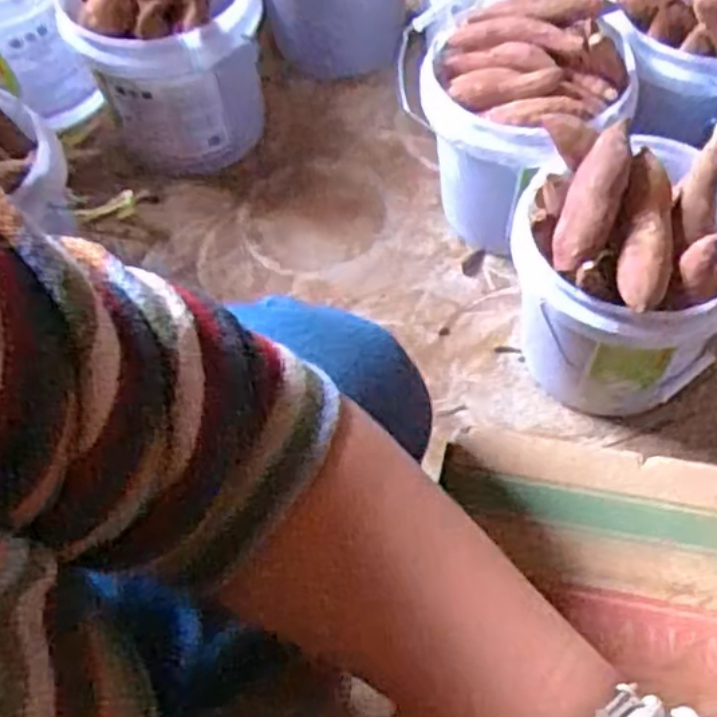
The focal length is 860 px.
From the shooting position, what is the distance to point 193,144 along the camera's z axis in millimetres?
1065

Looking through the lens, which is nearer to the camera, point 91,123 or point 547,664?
point 547,664

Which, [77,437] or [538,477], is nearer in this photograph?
[77,437]

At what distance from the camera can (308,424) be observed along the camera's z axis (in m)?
0.319

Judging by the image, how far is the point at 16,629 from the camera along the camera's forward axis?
249 millimetres

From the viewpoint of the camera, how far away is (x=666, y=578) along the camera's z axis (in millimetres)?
443

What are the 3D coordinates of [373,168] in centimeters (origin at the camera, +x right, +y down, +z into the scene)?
(2.0, -23.4, 106.8)

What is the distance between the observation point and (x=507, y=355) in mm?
899

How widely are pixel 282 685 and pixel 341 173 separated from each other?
59.9 cm

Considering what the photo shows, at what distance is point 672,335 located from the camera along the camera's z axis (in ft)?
2.257

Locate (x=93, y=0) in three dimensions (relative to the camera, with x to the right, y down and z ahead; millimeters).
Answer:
(-276, -376, 943)

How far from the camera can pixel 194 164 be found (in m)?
1.099

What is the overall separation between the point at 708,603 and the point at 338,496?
240 millimetres

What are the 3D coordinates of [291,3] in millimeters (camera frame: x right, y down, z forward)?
(-85, -460, 1140)

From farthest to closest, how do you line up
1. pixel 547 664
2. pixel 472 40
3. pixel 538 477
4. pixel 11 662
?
pixel 472 40 → pixel 538 477 → pixel 547 664 → pixel 11 662

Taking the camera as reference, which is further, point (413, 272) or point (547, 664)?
point (413, 272)

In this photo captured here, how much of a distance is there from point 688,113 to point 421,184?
1.063 ft

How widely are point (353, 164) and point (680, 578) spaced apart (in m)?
0.743

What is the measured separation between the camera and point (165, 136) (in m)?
1.064

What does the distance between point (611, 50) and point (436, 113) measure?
176 mm

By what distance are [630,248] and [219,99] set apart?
51.5cm

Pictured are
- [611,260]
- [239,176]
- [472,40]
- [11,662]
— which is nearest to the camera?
[11,662]

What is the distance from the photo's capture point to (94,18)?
94.7 centimetres
